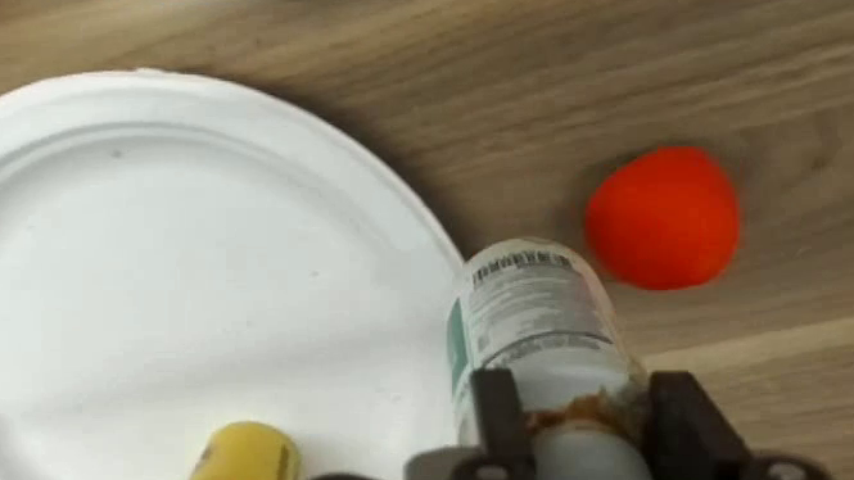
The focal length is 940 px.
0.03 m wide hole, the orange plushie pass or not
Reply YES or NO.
NO

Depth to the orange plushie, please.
0.278 m

